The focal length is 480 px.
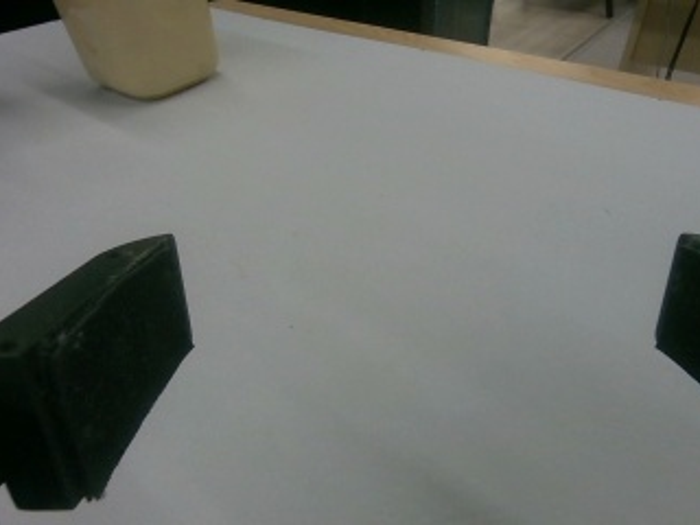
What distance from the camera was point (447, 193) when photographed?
0.253m

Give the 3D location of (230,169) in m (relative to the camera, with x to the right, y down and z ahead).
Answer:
(-0.070, -0.055, 0.287)

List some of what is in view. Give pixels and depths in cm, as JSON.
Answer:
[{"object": "cup", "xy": [145, 42], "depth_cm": 34.1}]

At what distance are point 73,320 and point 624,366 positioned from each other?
168mm

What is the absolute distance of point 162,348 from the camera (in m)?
0.084

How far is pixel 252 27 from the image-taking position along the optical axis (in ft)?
1.664

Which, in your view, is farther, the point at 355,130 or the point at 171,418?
the point at 355,130

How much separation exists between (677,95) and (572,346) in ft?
1.067

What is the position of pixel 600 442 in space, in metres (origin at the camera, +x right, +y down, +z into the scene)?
(0.078, 0.057, 0.142)

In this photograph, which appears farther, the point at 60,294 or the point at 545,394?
the point at 545,394

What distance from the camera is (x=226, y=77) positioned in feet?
1.317

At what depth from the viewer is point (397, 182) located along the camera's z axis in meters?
0.264

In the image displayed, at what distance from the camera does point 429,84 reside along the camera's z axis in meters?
0.370

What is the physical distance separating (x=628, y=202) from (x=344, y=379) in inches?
6.94

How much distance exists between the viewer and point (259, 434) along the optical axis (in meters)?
0.157

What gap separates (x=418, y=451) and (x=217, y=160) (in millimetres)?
218

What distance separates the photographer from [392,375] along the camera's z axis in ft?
0.556

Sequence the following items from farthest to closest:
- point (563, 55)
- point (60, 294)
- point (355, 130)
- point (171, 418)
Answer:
point (563, 55) > point (355, 130) > point (171, 418) > point (60, 294)
